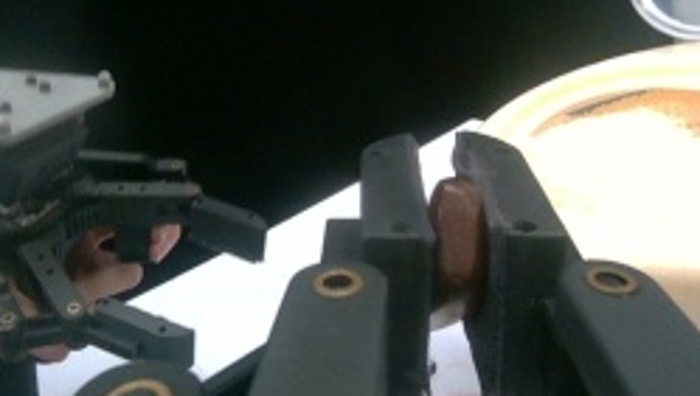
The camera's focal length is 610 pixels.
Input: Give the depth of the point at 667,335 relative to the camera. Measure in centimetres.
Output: 6.1 cm
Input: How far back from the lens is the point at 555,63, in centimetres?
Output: 162.0 cm
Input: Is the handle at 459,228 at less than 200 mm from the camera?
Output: yes
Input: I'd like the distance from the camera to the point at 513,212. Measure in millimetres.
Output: 83 mm
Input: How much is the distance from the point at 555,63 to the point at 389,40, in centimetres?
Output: 51.0 cm
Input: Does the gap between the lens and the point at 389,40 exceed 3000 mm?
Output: no
